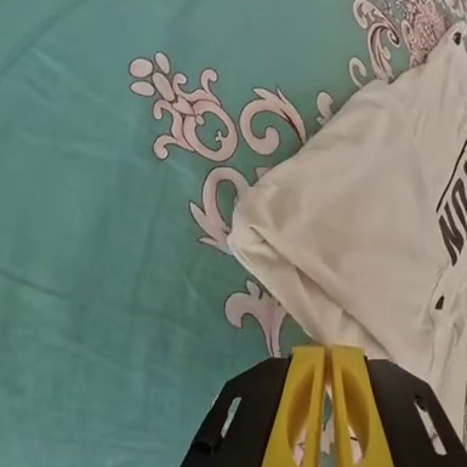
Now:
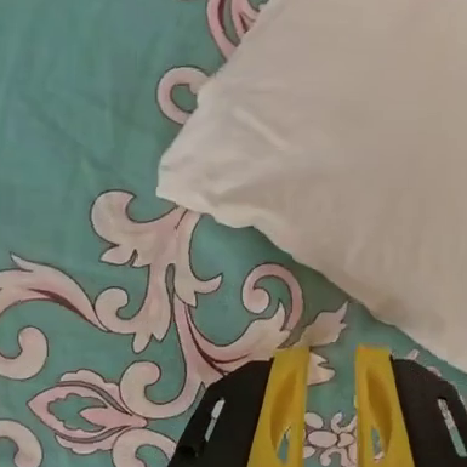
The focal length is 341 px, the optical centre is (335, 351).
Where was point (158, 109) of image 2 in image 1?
[347, 71]
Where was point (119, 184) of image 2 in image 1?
[329, 93]
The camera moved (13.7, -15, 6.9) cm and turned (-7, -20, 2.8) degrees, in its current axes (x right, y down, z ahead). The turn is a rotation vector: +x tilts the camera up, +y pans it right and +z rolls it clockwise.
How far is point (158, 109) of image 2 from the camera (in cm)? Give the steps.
Match in image 1: (347, 71)
Lens distortion: too large to triangulate
Depth by eye ≈ 10.5 cm
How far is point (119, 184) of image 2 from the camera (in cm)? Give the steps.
Match in image 1: (329, 93)
Lens distortion: too large to triangulate
Depth by eye ≈ 10.7 cm
